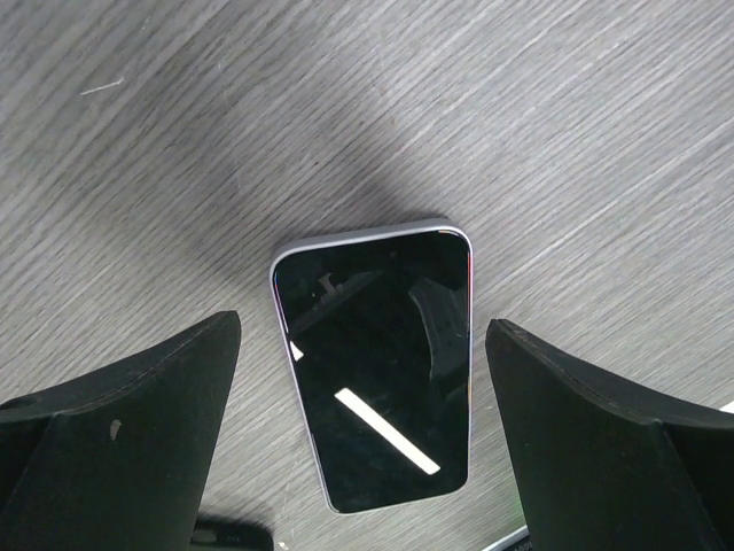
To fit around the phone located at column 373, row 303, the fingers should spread 2.8 inches.
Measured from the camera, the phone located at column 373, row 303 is 6.5 inches away.
